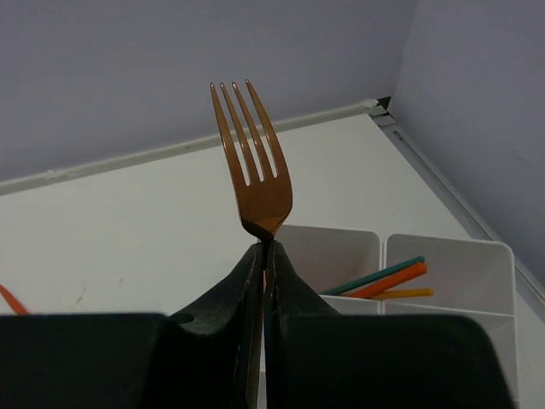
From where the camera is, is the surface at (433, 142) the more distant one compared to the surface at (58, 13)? yes
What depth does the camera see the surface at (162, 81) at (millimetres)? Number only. 482
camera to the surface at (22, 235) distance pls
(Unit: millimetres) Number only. 439
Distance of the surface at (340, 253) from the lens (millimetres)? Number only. 283
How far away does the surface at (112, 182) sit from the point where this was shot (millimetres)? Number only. 494
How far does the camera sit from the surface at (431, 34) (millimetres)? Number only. 498
